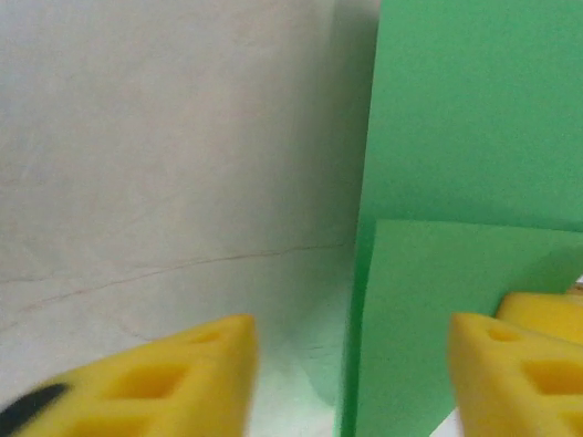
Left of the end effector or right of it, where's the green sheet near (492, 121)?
Right
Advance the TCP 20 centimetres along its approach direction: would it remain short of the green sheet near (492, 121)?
No
